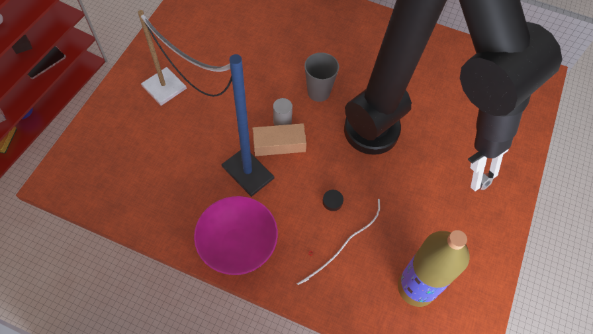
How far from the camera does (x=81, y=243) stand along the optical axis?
187.3 cm

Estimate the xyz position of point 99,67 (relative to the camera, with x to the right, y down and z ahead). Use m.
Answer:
(-0.823, -0.414, 2.230)

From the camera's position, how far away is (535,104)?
4.731 ft

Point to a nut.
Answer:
(486, 181)

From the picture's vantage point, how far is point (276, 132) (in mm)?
1324

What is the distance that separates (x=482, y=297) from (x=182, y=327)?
3.268 feet

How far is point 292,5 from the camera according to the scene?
1.584 meters

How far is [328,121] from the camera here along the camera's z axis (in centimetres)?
139.6

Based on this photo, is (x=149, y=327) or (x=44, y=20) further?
(x=44, y=20)

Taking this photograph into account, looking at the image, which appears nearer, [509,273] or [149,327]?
[509,273]

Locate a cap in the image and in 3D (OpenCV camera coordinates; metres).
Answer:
(333, 200), at (0.088, 0.080, 1.272)

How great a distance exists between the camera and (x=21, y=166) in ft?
6.585

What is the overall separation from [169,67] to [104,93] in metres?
0.185

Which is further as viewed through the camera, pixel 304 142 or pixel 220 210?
pixel 304 142

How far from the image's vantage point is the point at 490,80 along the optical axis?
84.5cm

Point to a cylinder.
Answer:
(282, 112)

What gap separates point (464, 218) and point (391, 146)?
0.249 m

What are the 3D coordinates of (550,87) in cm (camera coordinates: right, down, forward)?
(69.9, -21.8, 147.0)

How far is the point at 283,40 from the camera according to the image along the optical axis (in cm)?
152.0

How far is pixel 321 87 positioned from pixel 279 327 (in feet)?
2.771
